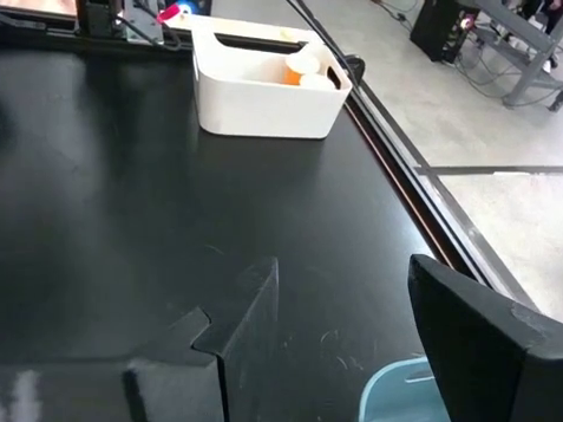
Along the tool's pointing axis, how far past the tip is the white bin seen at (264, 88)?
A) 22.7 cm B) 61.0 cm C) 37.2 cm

C)

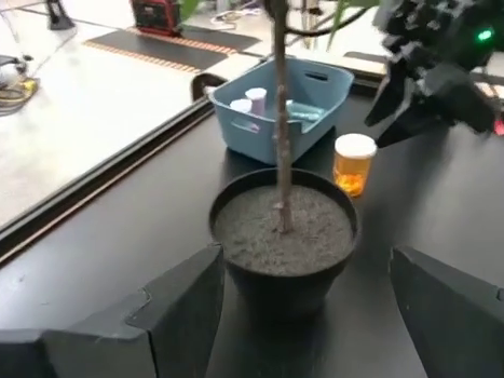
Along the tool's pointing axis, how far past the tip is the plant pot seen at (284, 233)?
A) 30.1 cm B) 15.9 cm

B)

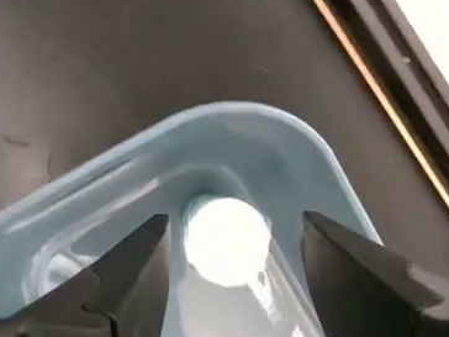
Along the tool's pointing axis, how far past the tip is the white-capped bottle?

1.9 cm

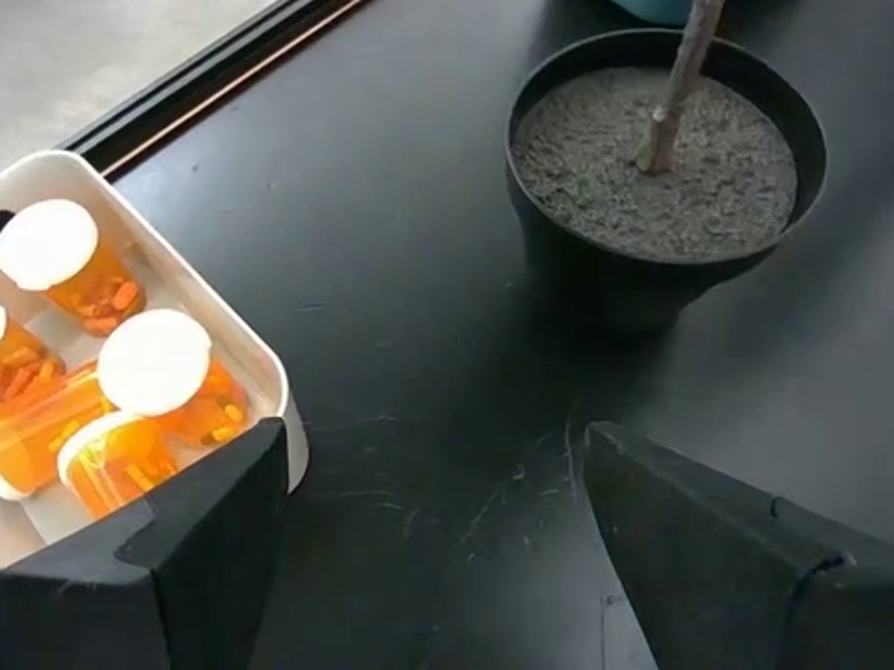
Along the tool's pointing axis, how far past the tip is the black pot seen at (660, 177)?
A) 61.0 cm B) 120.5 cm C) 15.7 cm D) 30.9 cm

C)

